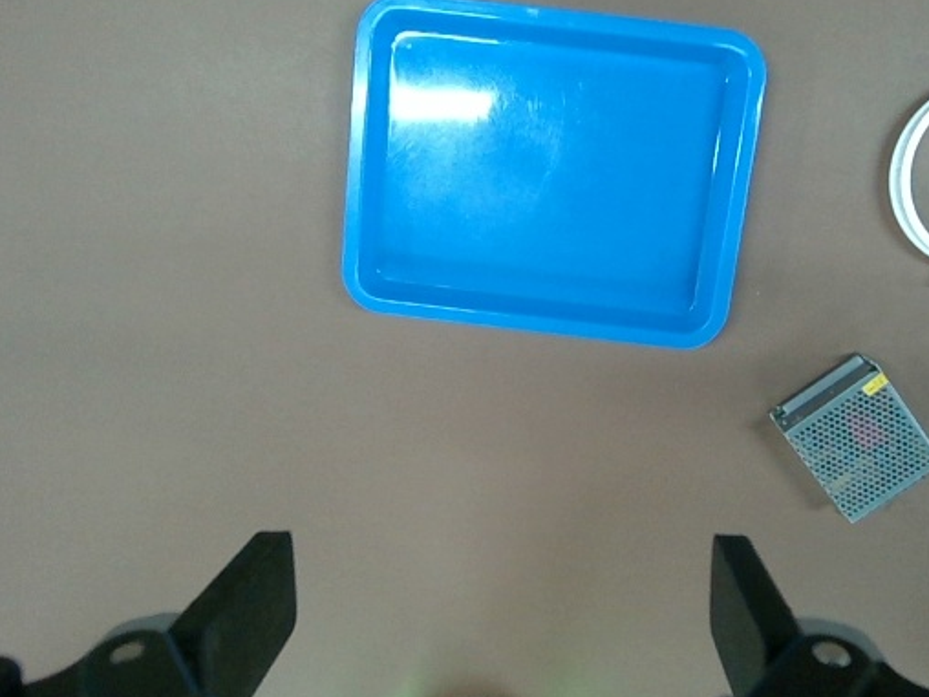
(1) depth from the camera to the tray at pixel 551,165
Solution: 61.6 cm
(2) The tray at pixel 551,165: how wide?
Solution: 33.2 cm
